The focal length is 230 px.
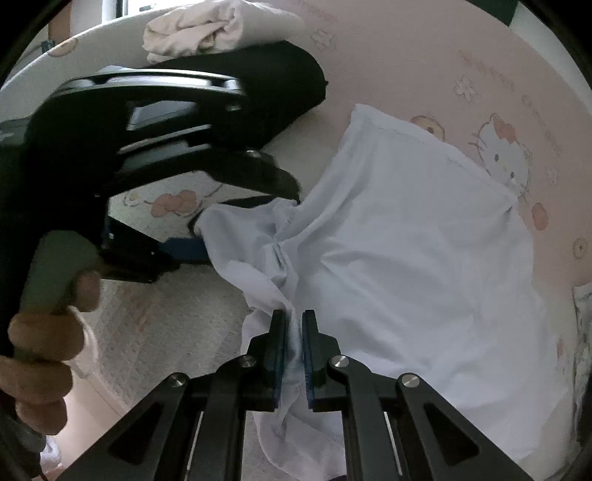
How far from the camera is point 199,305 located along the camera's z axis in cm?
15.5

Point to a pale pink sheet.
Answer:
[407, 63]

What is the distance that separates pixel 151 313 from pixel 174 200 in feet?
0.36

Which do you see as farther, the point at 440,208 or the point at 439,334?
the point at 440,208

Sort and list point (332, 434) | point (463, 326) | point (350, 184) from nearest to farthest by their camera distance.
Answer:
point (332, 434)
point (463, 326)
point (350, 184)

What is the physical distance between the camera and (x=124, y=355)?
0.13 metres

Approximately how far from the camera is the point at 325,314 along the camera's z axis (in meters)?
0.15

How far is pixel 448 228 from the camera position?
0.20 metres

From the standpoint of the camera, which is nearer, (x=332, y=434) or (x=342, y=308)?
(x=332, y=434)

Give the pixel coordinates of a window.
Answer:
[110, 7]

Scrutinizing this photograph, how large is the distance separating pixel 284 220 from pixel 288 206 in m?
0.02

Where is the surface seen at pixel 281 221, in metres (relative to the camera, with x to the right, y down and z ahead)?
(-0.010, -0.026, 0.179)

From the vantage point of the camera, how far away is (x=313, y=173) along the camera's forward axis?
23.9 cm

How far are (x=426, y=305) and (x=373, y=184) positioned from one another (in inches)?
5.03

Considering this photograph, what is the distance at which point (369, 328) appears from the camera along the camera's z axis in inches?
5.91

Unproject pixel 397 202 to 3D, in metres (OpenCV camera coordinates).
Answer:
(0.103, -0.050, 0.205)

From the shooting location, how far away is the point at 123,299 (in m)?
0.15

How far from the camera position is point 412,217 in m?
0.20

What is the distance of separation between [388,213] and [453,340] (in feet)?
0.43
